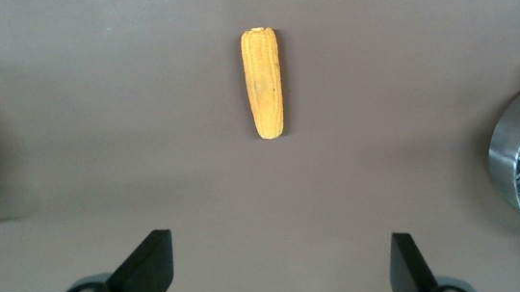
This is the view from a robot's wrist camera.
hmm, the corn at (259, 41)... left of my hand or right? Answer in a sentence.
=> Relative to my fingers, the corn at (259, 41) is on my left.
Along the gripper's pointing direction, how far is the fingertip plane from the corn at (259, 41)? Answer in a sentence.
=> Measured along the approach axis, the fingertips are short of the corn at (259, 41) by 351mm.
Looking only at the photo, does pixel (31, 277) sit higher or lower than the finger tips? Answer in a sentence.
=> Pixel (31, 277) is lower in the photo.
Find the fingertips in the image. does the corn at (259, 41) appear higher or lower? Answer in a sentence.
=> In the image, the corn at (259, 41) appears higher than the fingertips.
